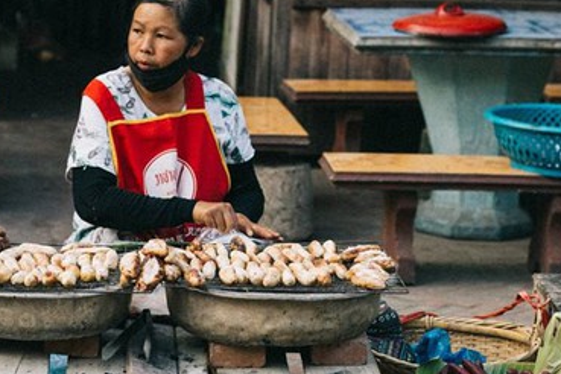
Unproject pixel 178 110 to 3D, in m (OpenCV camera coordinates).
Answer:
(-0.35, -0.26, 8.24)

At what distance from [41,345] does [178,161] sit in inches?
48.3

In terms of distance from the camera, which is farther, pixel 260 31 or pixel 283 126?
pixel 260 31

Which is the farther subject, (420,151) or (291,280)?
(420,151)

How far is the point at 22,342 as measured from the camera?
23.7 feet

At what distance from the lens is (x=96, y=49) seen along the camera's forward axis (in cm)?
2186

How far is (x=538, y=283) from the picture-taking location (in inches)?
345

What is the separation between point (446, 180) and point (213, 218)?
3.91 meters

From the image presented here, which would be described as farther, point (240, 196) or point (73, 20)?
point (73, 20)

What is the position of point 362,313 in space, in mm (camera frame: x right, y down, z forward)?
(240, 371, 7087)

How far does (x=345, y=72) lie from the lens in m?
15.2

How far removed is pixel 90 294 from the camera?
271 inches

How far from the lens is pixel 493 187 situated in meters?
11.6

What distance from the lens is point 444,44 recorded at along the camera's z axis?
12.1m

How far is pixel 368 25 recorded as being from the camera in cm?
1272

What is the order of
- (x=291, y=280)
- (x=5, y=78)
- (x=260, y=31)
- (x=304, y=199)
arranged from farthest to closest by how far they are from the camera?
(x=5, y=78)
(x=260, y=31)
(x=304, y=199)
(x=291, y=280)

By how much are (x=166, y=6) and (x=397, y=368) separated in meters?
1.40

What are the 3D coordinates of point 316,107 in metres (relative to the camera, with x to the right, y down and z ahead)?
(0.23, -0.51, 15.50)

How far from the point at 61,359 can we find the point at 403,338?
151 cm

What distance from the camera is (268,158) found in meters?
12.8

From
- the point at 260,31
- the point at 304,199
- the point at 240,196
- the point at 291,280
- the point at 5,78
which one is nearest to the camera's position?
the point at 291,280

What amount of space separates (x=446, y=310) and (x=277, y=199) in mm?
1825

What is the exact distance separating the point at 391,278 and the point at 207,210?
2.87ft
